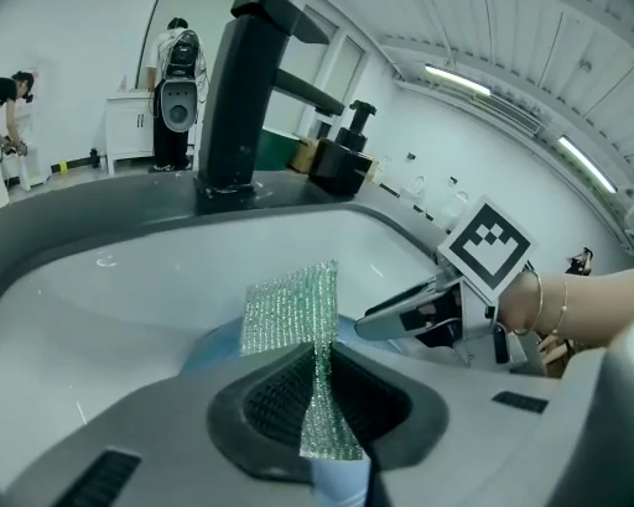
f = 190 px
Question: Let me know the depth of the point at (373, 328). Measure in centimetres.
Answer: 18.9 cm

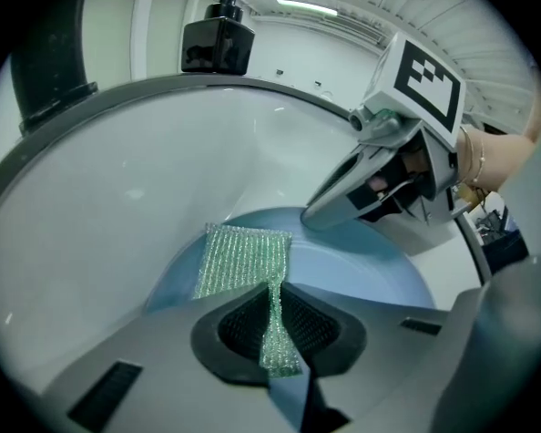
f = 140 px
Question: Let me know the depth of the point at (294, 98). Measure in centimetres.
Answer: 15.0 cm

